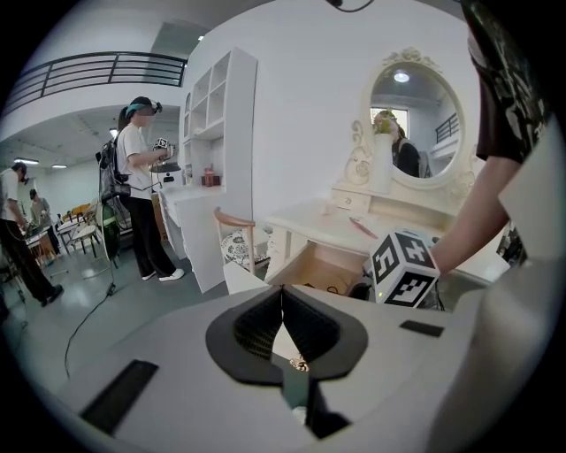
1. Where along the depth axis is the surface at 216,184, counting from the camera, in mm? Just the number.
1215
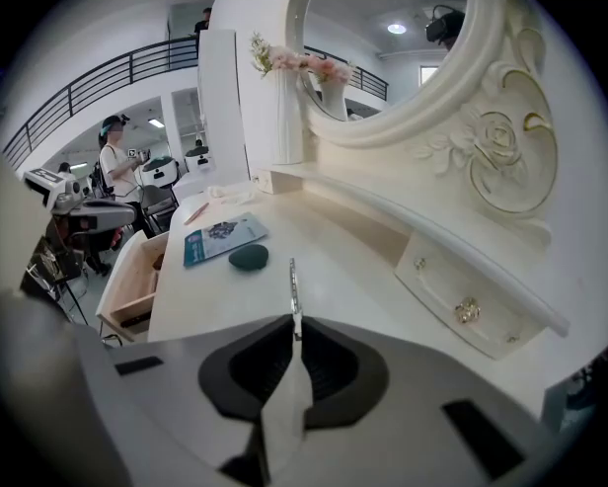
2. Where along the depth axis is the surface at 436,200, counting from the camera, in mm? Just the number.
155
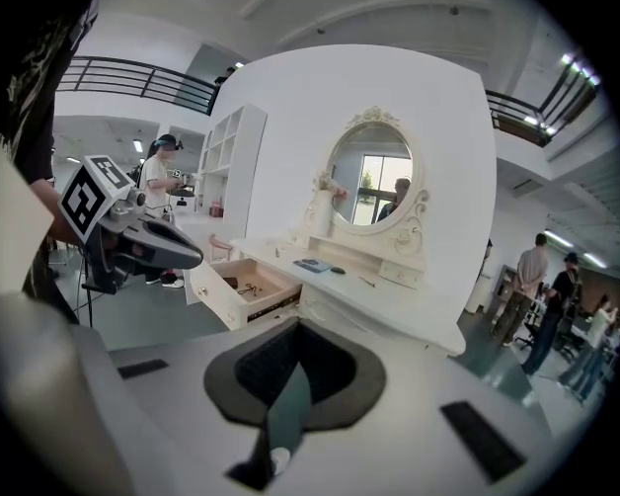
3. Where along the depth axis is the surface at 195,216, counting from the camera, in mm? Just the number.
1290
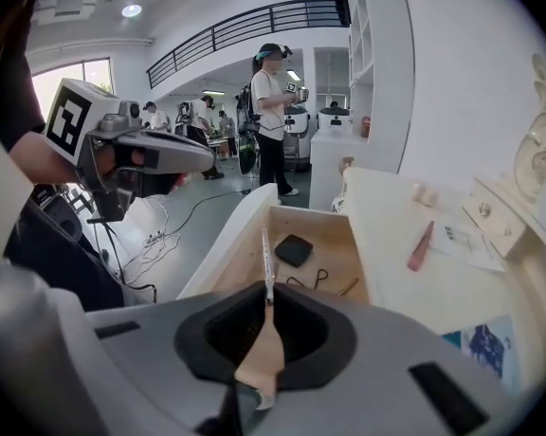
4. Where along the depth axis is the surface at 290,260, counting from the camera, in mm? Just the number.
287
